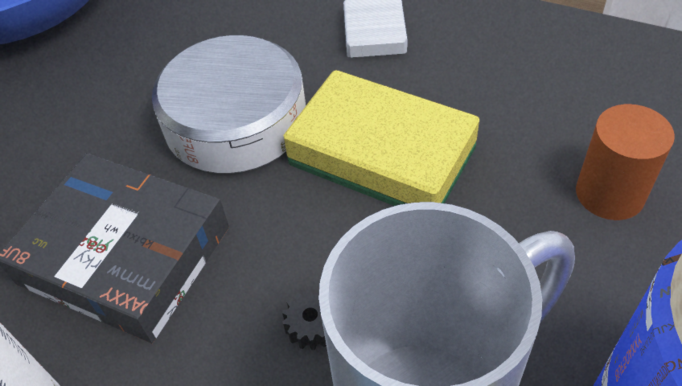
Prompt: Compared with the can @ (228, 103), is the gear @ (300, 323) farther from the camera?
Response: No.

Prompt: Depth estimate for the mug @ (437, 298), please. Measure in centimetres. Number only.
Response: 28.5

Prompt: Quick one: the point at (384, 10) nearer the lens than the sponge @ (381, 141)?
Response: No.

